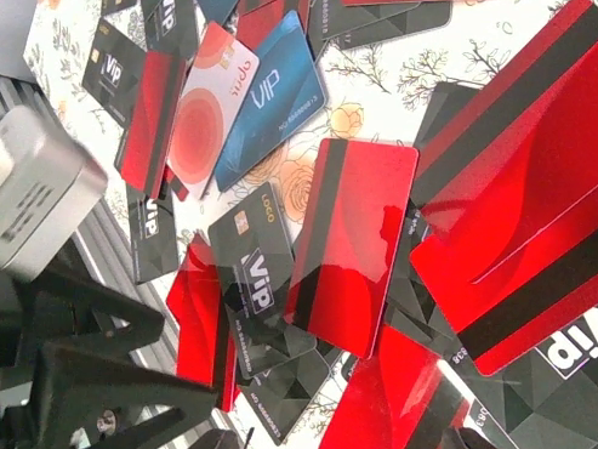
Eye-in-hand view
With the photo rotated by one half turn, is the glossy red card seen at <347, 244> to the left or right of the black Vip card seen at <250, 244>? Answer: left
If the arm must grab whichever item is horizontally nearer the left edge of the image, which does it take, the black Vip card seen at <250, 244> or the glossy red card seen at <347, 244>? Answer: the black Vip card
